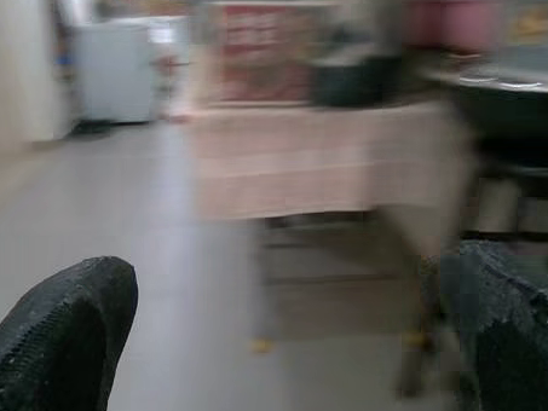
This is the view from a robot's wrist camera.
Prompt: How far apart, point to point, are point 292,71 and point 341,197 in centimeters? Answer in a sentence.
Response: From point 292,71 to point 341,197 it is 26.3 cm.

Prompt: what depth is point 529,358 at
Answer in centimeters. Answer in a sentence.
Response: The range from the camera to point 529,358 is 7.3 cm.

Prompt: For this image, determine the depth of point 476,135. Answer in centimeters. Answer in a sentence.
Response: In camera coordinates, point 476,135 has a depth of 83.5 cm.

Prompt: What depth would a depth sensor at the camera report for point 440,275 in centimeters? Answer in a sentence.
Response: In camera coordinates, point 440,275 has a depth of 10.4 cm.

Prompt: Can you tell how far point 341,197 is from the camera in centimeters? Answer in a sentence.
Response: Measured from the camera, point 341,197 is 99.2 cm away.

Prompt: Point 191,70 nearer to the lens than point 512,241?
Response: No

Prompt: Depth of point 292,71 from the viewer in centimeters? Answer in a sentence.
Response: The range from the camera to point 292,71 is 93.5 cm.

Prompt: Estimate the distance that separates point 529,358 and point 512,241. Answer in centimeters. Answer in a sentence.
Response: From point 529,358 to point 512,241 it is 84.3 cm.

